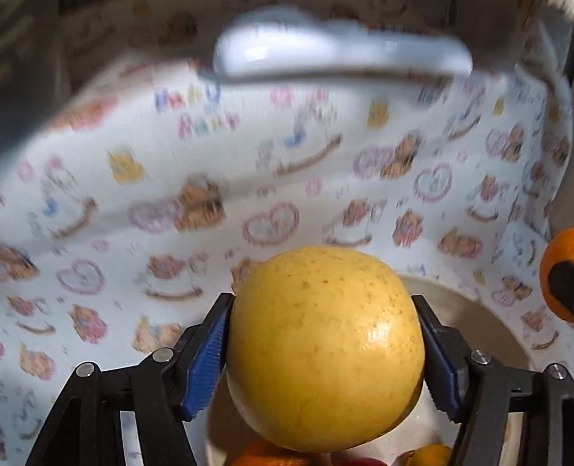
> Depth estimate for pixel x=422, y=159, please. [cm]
18.7cm
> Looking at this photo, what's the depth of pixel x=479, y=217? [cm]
21.7cm
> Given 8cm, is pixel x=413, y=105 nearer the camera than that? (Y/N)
N
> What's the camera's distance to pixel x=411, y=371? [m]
0.068m
